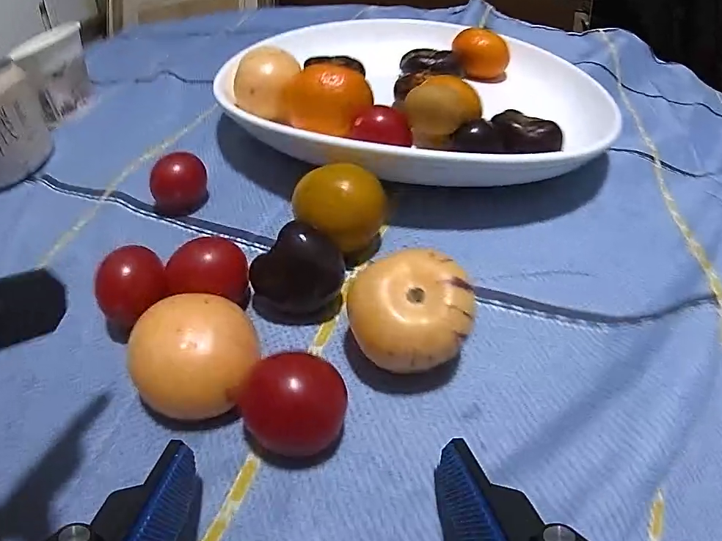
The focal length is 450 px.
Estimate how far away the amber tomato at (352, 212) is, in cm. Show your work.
Real size ≈ 3.7 cm
Opposite edges: (308, 173), (379, 236)
Size in the image = √((379 - 308)² + (236 - 173)²) = 95 px
Depth = focal length · real size / size in the image = 450 · 3.7 / 95 = 17.5 cm
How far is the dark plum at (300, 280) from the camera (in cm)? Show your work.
Real size ≈ 3.0 cm
Opposite edges: (267, 250), (331, 308)
Size in the image = √((331 - 267)² + (308 - 250)²) = 86 px
Depth = focal length · real size / size in the image = 450 · 3.0 / 86 = 15.7 cm
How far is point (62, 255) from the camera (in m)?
0.21
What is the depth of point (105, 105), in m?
0.33
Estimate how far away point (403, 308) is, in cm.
13.1
